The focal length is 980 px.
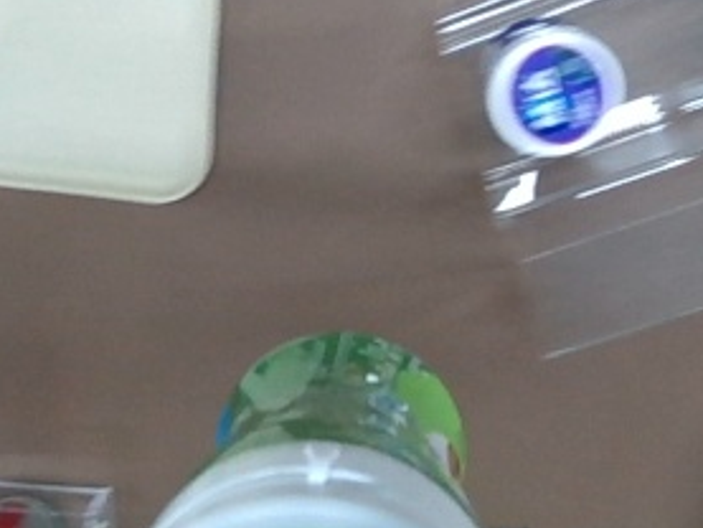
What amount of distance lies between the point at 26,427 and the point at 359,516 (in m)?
0.620

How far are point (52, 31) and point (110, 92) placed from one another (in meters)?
0.050

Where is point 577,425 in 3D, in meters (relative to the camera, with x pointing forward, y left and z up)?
(0.661, -0.153, -0.109)

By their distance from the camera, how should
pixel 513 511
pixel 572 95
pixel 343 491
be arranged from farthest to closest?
pixel 513 511, pixel 572 95, pixel 343 491

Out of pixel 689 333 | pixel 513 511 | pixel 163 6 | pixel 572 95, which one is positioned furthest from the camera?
pixel 513 511

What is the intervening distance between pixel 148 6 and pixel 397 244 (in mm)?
213

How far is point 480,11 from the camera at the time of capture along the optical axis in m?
0.577

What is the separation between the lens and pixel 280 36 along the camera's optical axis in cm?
59.3

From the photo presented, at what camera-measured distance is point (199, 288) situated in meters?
0.651

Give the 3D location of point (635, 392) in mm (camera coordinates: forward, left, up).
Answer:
(649, -190, -85)

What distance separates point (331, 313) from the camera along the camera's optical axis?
649mm

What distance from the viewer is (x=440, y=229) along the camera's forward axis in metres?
0.625

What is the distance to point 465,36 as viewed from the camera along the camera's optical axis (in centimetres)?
58.3

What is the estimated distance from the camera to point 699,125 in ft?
1.927

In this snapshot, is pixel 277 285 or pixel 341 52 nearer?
pixel 341 52

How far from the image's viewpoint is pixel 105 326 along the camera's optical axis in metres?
0.665

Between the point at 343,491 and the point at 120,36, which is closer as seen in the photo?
the point at 343,491

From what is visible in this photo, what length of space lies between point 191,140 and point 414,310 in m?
0.180

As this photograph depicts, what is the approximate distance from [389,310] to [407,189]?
0.274ft

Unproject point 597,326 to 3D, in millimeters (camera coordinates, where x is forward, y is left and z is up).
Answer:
(637, -162, -40)

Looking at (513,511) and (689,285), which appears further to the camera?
(513,511)

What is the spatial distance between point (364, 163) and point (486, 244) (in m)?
0.094

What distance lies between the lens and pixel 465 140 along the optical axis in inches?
23.80
